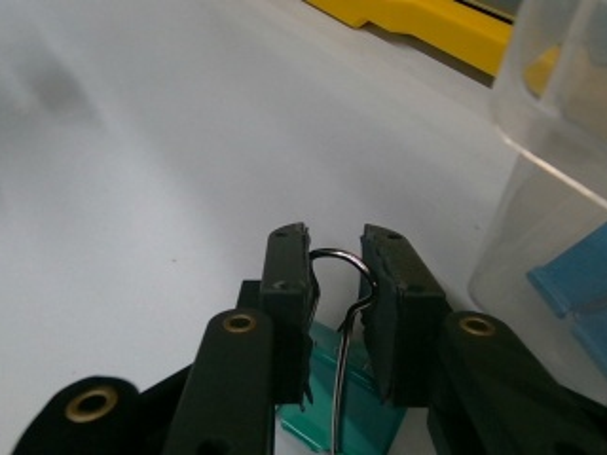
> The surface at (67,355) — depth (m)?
0.131 metres or so.
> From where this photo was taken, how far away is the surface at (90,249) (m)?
Roughly 0.153 metres from the viewpoint.
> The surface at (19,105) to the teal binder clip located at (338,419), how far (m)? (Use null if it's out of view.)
They're about 0.221 metres apart.
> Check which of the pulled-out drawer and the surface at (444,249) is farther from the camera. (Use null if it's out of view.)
null
